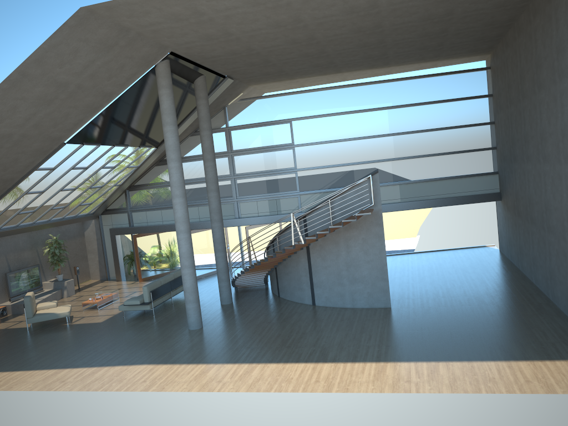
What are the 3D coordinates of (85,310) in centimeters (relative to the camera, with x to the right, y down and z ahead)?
(-659, 324, 1635)

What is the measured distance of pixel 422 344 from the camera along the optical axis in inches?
398

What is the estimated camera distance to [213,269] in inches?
794

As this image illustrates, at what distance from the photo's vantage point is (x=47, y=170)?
46.1 ft

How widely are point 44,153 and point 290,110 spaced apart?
8642 mm

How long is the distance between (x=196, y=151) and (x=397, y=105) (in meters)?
7.75

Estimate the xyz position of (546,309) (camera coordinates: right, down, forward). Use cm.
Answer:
(607, 224, 1139)

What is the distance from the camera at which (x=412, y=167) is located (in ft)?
58.8

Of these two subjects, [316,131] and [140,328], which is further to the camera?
[316,131]

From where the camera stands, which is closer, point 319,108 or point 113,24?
point 113,24

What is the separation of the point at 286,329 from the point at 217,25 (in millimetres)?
7210

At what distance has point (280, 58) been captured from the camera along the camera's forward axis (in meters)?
14.3

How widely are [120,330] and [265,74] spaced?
919 centimetres

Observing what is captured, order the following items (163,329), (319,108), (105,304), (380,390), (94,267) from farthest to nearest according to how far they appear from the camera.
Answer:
(94,267) > (319,108) > (105,304) > (163,329) > (380,390)

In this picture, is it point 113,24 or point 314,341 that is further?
point 314,341

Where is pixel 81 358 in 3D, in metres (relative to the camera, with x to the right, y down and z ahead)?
(-4.75, 3.42, 11.56)

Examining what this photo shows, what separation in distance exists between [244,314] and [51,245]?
9.45m

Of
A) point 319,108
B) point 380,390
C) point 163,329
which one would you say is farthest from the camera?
point 319,108

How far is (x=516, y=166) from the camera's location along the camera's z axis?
1467cm

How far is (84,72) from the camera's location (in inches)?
423

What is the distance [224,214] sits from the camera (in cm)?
1909

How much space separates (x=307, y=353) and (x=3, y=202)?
32.7ft

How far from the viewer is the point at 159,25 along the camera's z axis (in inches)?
402
